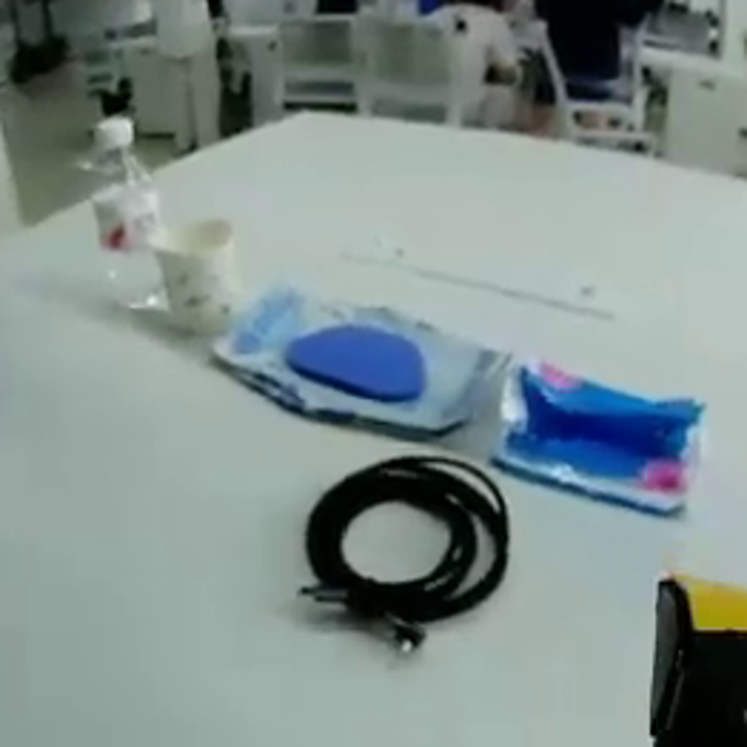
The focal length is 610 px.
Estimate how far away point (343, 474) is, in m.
0.364
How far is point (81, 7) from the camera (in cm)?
504.9
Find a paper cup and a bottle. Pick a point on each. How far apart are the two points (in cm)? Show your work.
Paper cup: at (186, 258), depth ≈ 47.2 cm
Bottle: at (124, 201), depth ≈ 50.6 cm
Gap in the image plane ≈ 8.3 cm
Depth gap = 50.6 - 47.2 = 3.4 cm
Total distance = √(gap in the image plane² + depth gap²) = √(8.3² + 3.4²) = 9.0 cm
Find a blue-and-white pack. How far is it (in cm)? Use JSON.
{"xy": [460, 366], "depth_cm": 43.1}
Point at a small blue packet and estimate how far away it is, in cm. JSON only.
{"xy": [605, 443], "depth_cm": 34.3}
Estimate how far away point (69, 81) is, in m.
4.891
